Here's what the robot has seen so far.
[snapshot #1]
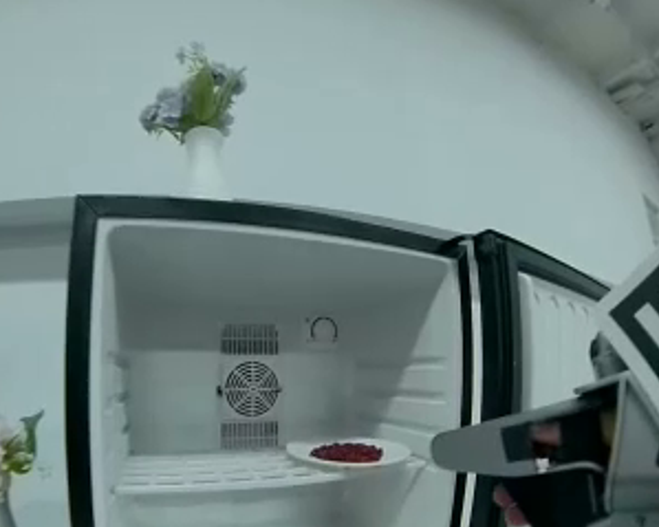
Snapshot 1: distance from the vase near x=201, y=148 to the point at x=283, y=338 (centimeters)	31.1
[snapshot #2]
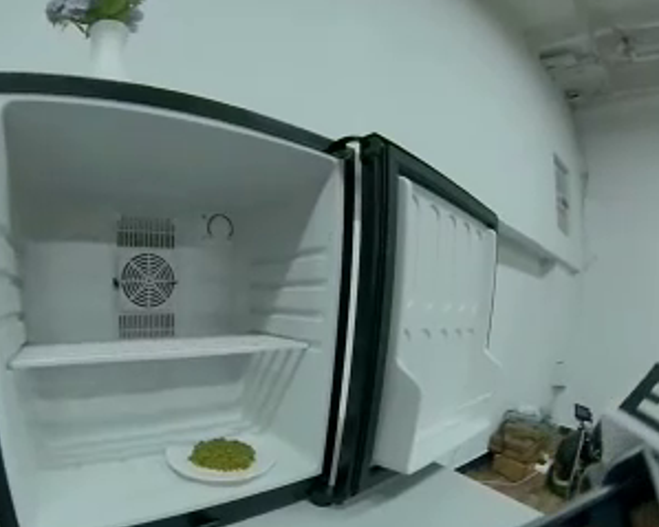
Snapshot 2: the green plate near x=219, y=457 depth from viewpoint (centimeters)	36.8
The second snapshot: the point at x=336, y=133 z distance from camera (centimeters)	102.5
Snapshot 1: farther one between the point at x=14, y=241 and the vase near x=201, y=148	point at x=14, y=241
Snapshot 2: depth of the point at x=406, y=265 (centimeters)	43.4
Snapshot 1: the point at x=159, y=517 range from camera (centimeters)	32.8
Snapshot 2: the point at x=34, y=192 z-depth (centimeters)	34.4
